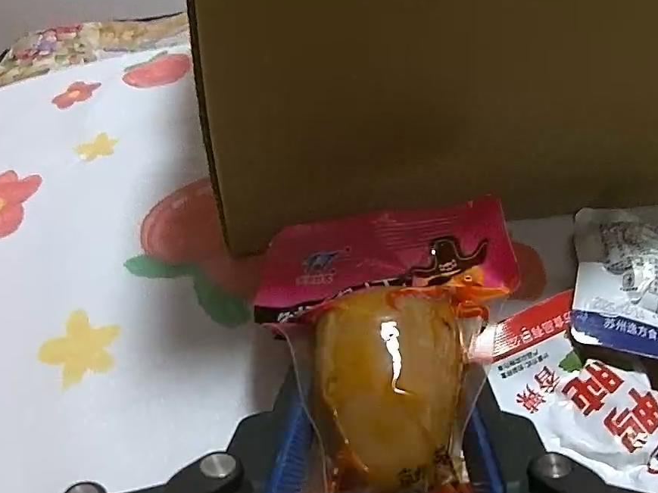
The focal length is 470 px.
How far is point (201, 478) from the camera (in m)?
0.071
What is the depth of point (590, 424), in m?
0.129
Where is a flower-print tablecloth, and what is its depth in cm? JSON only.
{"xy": [15, 344], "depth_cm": 13.0}
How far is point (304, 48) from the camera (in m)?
0.114
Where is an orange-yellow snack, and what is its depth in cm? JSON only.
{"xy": [391, 381], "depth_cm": 9.7}
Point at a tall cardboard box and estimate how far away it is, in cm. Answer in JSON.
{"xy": [493, 71], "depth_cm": 13.5}
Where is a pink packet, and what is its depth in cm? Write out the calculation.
Location: (387, 246)
Edge pixels: (259, 279), (511, 245)
Size in the image = √((511 − 259)² + (279 − 245)²) = 254 px
Actual size ≈ 7.7 cm
Depth = focal length × actual size ÷ size in the image = 470 × 7.7 ÷ 254 = 14.2 cm
